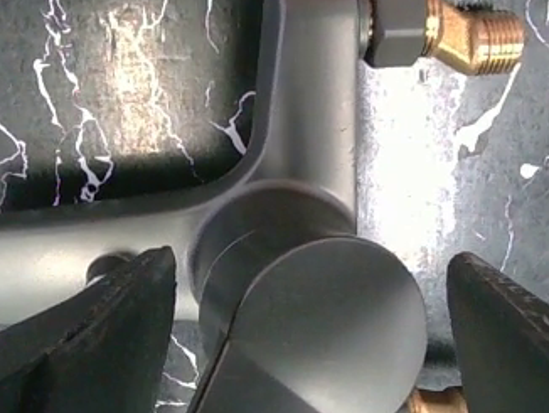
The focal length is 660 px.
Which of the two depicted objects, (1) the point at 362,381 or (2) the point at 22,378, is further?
(1) the point at 362,381

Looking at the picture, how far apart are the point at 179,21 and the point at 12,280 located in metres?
0.095

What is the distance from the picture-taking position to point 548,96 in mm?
219

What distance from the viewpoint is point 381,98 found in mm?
220

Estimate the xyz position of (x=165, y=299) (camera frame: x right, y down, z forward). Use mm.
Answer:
(-23, 19, 141)

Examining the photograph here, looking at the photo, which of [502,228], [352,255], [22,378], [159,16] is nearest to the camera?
[22,378]

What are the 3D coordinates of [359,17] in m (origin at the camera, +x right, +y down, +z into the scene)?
(0.024, -0.053, 0.182)

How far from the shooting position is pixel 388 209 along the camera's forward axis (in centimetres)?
23.5

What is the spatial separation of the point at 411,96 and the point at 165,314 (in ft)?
0.395

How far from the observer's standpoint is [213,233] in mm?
190

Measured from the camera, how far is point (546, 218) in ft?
0.773

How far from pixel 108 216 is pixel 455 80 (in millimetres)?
121

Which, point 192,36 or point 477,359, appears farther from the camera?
point 192,36

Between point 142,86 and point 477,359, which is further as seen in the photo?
point 142,86

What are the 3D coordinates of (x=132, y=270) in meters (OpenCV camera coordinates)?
(-0.027, 0.012, 0.126)

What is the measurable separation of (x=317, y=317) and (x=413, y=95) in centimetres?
10.3

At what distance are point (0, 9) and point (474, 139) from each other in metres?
0.162

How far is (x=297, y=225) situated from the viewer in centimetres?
17.0

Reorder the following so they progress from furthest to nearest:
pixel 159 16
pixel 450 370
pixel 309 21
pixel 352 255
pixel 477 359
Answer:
pixel 450 370 → pixel 159 16 → pixel 309 21 → pixel 352 255 → pixel 477 359

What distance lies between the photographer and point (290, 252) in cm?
14.7

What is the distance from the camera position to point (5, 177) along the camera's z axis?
0.232m

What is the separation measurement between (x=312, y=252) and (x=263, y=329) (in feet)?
0.066

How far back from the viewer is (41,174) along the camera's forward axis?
0.758 feet
